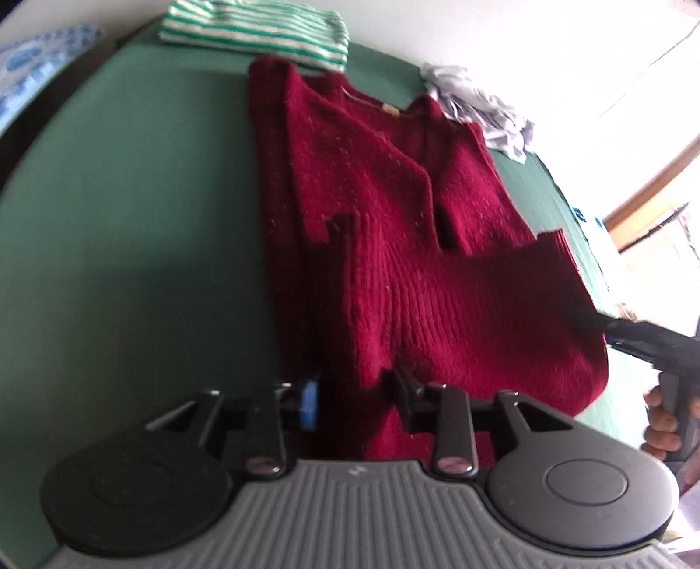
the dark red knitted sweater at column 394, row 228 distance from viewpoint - 234 mm
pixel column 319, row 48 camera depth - 331 mm
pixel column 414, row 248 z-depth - 230 mm
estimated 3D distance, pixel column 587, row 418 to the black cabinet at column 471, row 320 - no black cabinet in view
